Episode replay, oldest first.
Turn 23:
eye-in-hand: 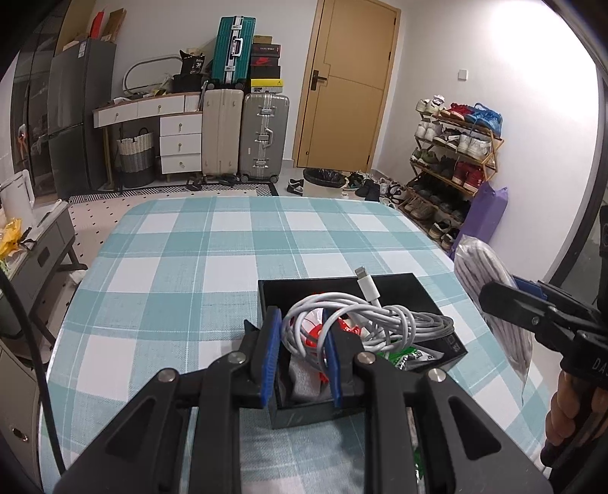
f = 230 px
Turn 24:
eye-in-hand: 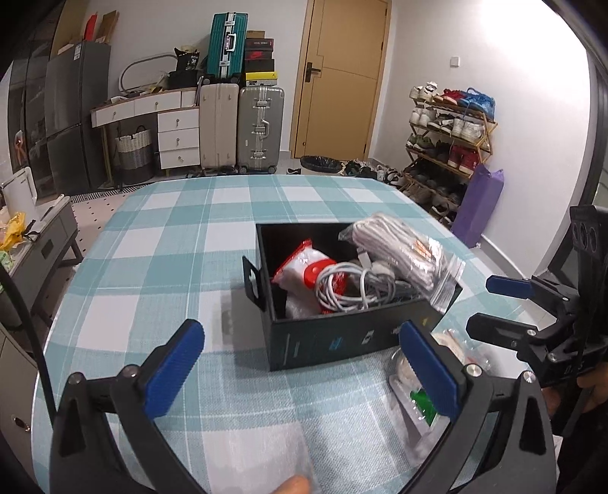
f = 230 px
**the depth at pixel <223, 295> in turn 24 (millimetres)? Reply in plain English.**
Somewhere near 241 mm.

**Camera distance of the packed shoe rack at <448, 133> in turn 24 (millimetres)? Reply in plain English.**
Close to 1147 mm.

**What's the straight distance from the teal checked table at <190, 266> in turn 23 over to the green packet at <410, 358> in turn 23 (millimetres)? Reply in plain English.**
Just about 303 mm.

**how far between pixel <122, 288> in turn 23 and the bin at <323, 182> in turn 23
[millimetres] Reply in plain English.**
~1075 mm

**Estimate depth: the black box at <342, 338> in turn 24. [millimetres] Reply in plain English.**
Close to 168 mm.

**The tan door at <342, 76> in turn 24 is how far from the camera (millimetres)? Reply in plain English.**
About 1853 mm from the camera.

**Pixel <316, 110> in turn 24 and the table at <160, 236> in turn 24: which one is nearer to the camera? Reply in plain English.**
The table at <160, 236> in turn 24, I think.

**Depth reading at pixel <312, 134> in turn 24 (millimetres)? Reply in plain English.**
Roughly 2207 mm from the viewpoint.

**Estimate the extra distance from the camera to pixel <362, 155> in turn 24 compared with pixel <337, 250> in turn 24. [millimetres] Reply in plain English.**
Pixel <362, 155> in turn 24 sits 2240 mm further back.

